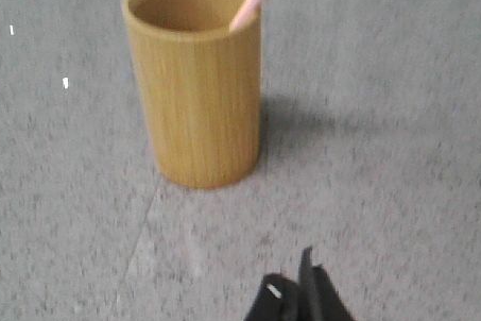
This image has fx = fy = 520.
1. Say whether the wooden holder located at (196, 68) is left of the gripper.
yes
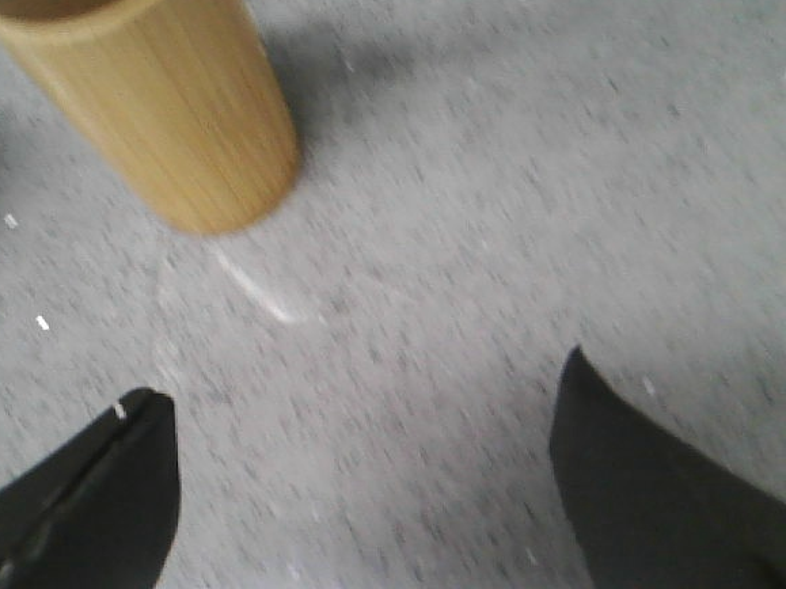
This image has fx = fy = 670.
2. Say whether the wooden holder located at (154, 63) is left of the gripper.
yes
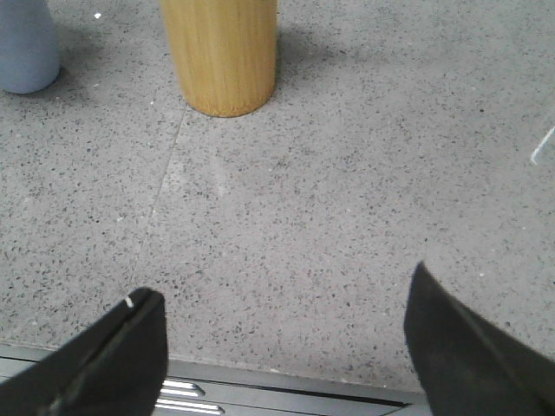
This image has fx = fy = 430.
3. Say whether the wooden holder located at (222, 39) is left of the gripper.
yes
